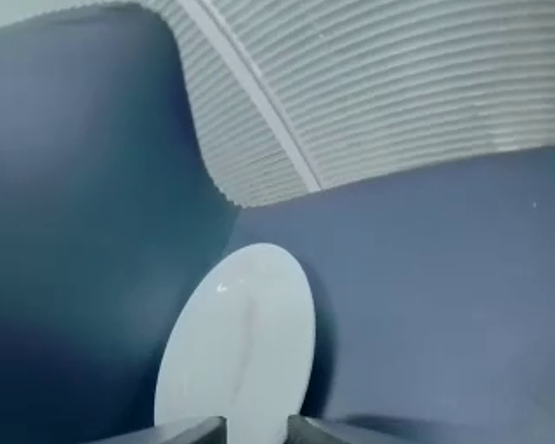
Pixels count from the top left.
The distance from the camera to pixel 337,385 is 4.3 inches.
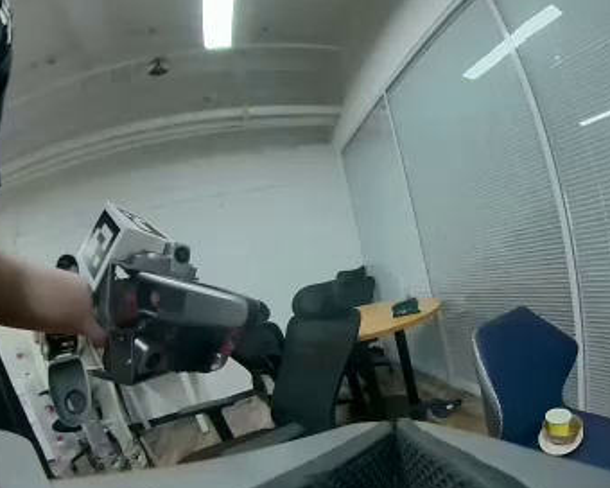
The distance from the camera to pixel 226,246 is 119.9 inches.
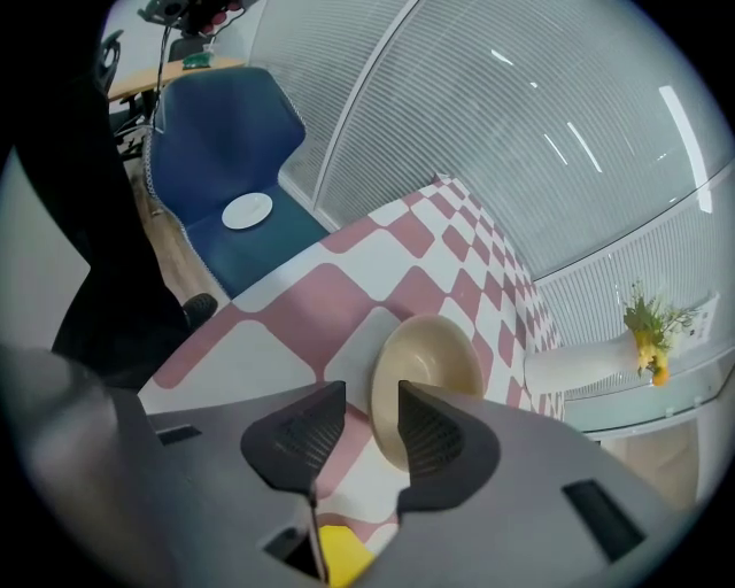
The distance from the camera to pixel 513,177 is 17.4 inches.
